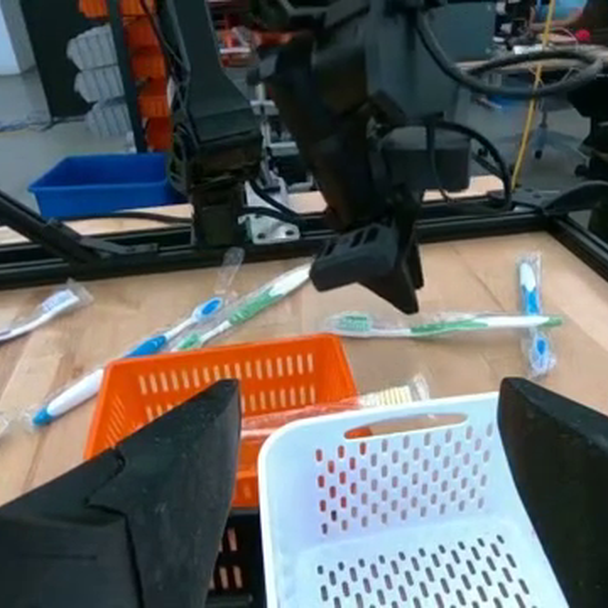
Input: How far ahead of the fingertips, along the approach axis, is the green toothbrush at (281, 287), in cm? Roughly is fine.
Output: 40
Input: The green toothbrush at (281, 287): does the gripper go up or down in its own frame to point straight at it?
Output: down
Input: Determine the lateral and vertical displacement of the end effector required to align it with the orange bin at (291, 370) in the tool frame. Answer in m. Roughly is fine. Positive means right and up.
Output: -0.03, -0.12
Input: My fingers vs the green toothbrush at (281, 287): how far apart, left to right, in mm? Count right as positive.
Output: -44
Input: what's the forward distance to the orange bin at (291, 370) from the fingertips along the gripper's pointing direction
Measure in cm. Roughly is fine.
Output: 23
